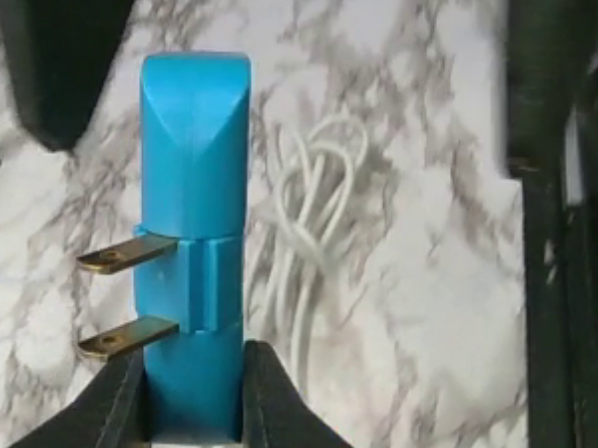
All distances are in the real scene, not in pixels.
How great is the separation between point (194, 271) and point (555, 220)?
0.490 meters

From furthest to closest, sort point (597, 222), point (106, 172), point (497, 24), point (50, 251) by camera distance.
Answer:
point (497, 24)
point (106, 172)
point (50, 251)
point (597, 222)

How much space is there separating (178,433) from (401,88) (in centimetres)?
55.7

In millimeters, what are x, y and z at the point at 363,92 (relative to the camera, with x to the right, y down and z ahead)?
(52, -107, 653)

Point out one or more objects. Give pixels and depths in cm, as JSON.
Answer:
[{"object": "blue plug", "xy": [192, 172], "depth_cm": 11.1}]

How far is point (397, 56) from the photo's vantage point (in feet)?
2.200

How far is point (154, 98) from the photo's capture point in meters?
0.111

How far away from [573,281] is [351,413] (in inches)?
6.86

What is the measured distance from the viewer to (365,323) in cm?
53.5

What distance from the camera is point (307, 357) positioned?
0.526 meters

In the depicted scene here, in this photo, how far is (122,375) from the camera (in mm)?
117

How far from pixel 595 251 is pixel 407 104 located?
189mm

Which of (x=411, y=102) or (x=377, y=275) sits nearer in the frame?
(x=377, y=275)

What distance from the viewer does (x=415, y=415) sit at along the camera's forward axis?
1.629ft

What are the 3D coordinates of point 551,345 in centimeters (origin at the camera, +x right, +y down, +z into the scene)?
(16.2, 7.9, 51.5)

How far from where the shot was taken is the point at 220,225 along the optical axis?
4.49 inches

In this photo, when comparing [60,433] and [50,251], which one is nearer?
[60,433]

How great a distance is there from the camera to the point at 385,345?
52.5cm
